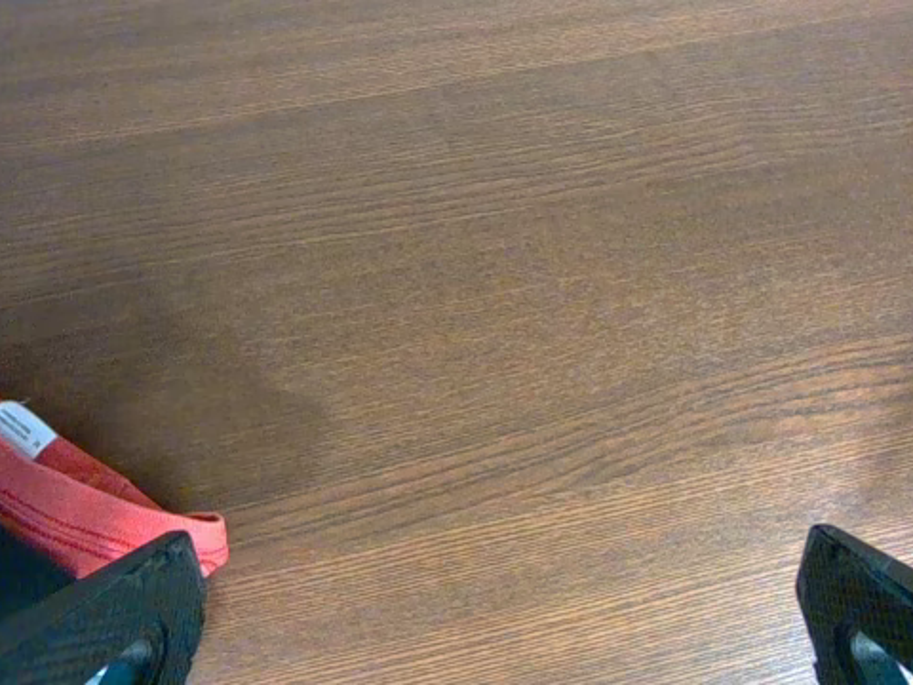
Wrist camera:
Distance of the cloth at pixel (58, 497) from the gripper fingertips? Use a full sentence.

The Euclidean distance from the gripper fingertips to the cloth at pixel (58, 497) is 9.1 in.

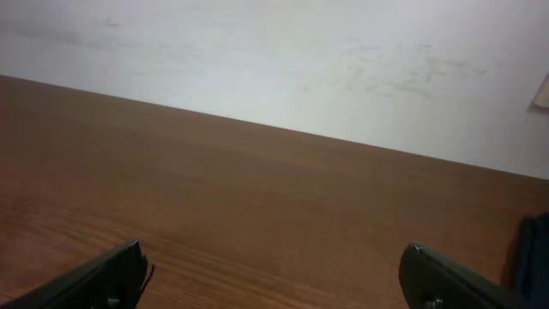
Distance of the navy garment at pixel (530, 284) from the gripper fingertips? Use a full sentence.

The Euclidean distance from the gripper fingertips to the navy garment at pixel (530, 284) is 14.4 in.

